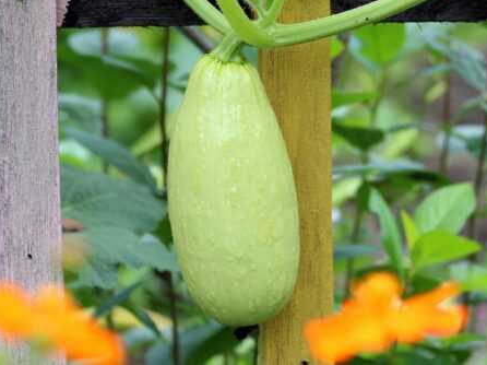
- Can you estimate how long the orange flower at 383,319 is? Answer in a sentence.
- I make the orange flower at 383,319 about 6.5 cm.
- How wide is the pale green gourd, so I know how far to open the claw? Tell me briefly.
- Around 6.6 cm across.
- Can u tell how long the pale green gourd is
Answer in a sentence.
- My estimate is 14.2 cm.
- Check which of the orange flower at 383,319 and the pale green gourd is farther from the camera. Answer in a sentence.
- The pale green gourd is further.
